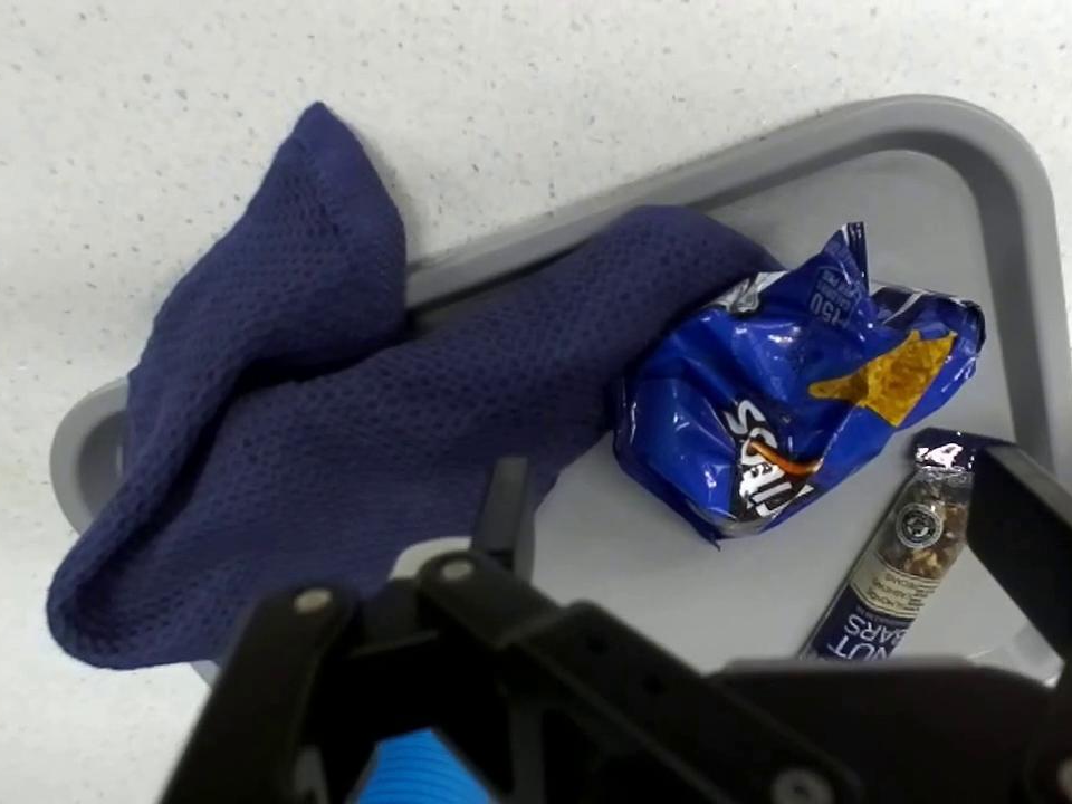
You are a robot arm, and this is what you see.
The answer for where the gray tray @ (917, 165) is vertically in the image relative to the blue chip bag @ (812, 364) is up.
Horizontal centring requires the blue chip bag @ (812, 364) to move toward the left.
